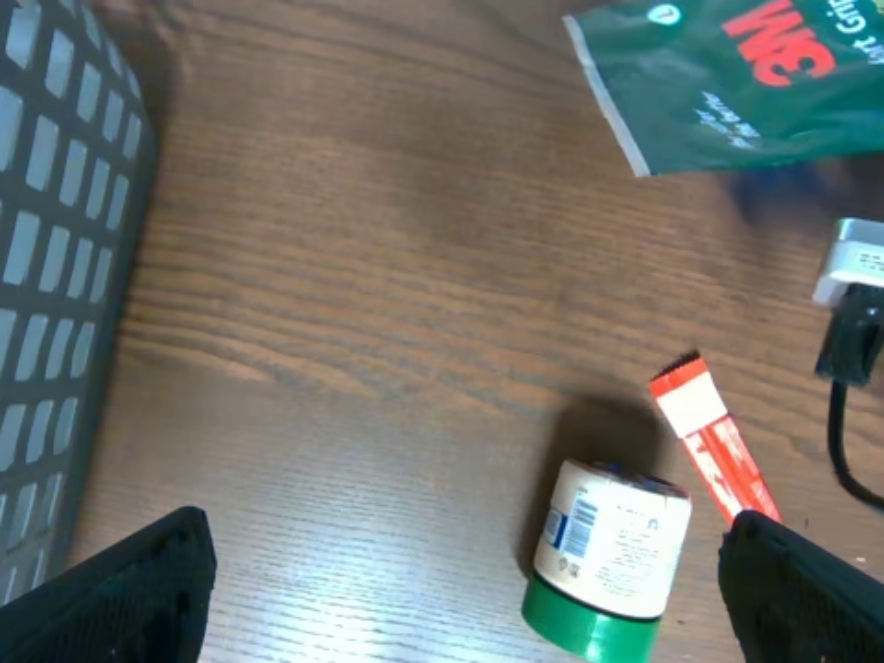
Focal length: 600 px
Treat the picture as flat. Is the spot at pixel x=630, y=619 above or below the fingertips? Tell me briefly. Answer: In the picture, the spot at pixel x=630, y=619 is below the fingertips.
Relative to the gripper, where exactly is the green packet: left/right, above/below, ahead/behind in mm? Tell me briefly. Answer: Roughly 121mm to the right, 56mm up and 207mm forward.
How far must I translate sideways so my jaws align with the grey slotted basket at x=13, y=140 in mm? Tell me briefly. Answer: Probably 153mm to the left.
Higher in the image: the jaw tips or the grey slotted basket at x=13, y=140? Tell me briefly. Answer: In the image, the grey slotted basket at x=13, y=140 appears higher than the jaw tips.
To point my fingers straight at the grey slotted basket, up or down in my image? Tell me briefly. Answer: Up, in the camera frame.
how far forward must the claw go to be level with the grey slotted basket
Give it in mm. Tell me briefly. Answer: Something like 139mm.
